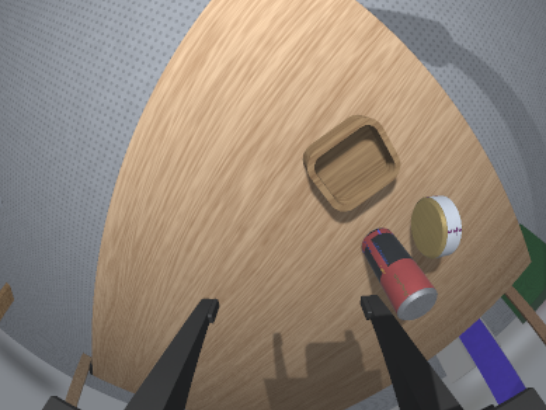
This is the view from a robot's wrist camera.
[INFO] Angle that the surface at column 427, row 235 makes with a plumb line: 0°
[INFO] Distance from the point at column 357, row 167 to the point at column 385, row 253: 11.3 centimetres
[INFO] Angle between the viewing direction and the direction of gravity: 26°
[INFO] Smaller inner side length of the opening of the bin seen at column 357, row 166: 7.0 centimetres
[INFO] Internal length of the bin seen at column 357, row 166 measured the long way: 8.2 centimetres
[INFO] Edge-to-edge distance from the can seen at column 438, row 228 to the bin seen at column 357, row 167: 6.3 centimetres
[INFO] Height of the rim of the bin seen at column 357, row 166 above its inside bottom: 2.3 centimetres
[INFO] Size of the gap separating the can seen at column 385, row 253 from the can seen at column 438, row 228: 2.5 centimetres
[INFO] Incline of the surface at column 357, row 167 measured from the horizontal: 0°
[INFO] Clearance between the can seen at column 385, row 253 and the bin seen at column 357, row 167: 6.7 centimetres
